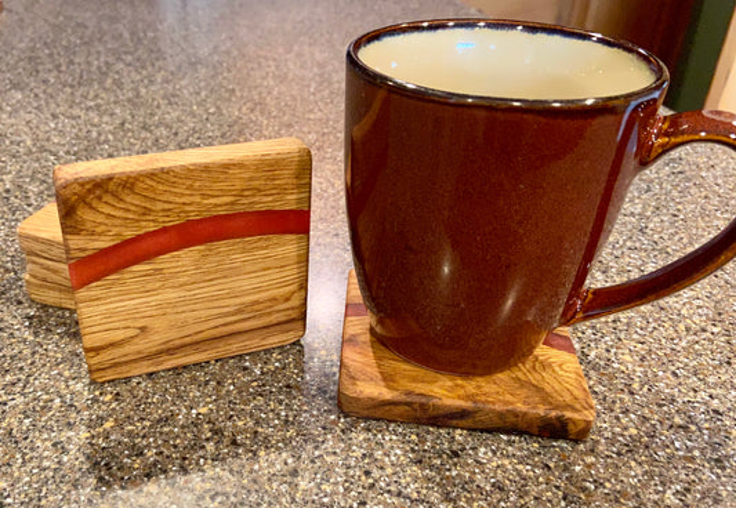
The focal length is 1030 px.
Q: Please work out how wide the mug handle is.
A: 45 millimeters
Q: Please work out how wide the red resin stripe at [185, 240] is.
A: 8 millimeters
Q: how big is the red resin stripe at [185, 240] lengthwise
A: 87 millimeters
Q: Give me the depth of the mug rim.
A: 313 millimeters
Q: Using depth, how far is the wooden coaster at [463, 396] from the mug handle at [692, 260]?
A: 94 millimeters
